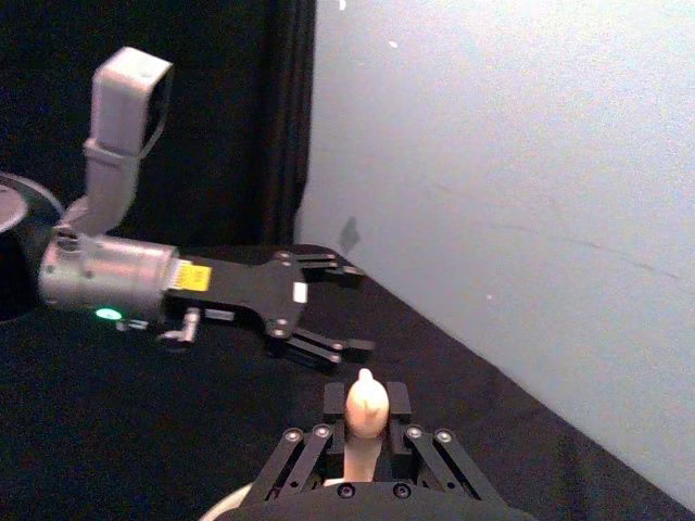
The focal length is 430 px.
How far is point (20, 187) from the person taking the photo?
292 mm

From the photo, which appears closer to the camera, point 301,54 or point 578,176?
point 578,176

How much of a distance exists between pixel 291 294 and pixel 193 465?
152 mm

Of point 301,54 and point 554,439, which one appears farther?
point 301,54

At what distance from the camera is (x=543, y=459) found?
375 millimetres

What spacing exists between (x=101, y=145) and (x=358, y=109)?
0.589 meters

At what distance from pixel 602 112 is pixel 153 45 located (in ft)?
2.451

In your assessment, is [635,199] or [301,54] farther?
[301,54]

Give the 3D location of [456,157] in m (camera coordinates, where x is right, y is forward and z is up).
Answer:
(0.145, 0.556, 0.134)

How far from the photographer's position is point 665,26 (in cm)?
35.0

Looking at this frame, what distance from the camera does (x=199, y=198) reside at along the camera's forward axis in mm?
897

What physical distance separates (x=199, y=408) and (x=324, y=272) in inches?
6.67

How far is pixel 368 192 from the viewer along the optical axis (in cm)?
73.5

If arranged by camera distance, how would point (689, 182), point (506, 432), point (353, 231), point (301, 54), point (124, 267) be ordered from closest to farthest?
1. point (124, 267)
2. point (689, 182)
3. point (506, 432)
4. point (353, 231)
5. point (301, 54)

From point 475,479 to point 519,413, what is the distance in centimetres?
36.2

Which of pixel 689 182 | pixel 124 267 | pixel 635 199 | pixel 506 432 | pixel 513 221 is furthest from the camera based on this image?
pixel 513 221

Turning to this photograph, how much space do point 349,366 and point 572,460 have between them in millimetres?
230

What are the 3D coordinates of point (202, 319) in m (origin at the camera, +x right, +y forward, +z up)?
(-0.101, 0.302, -0.042)

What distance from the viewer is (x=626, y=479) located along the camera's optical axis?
364 millimetres

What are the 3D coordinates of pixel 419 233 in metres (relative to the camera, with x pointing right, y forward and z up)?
(0.109, 0.629, 0.039)

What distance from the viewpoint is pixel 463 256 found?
557mm

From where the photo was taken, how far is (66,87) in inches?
29.12

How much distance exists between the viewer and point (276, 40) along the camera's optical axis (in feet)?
2.807
